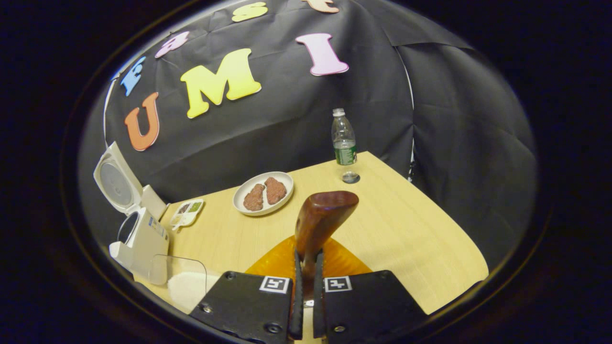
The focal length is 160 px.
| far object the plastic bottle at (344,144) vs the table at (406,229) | The plastic bottle. |
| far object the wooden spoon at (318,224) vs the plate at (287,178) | The plate. |
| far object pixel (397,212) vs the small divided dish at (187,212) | The small divided dish at (187,212). |
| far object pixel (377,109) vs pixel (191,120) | Pixel (377,109). |
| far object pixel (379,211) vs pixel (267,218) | Pixel (267,218). |
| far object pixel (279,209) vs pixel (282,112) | Pixel (282,112). |
